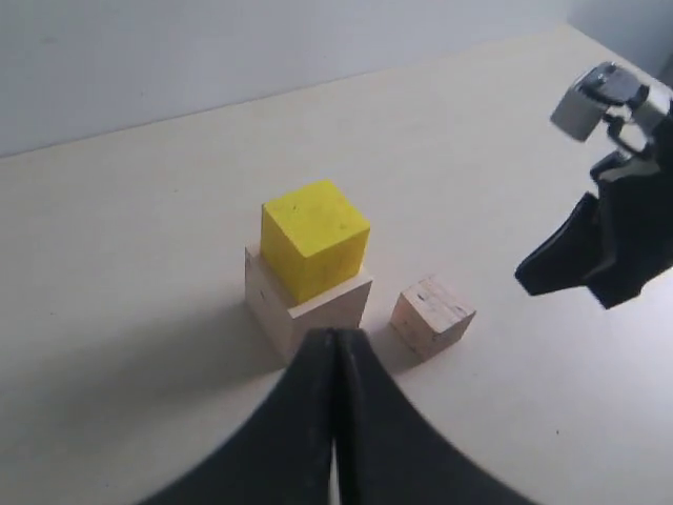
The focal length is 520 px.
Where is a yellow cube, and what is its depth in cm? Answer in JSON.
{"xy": [313, 234], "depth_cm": 37.1}
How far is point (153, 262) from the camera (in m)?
0.507
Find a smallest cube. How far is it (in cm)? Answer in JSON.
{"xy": [431, 320], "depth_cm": 44.5}
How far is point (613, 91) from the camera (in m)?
0.302
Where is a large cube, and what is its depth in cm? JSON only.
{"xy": [286, 321], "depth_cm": 41.0}
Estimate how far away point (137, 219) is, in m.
0.541
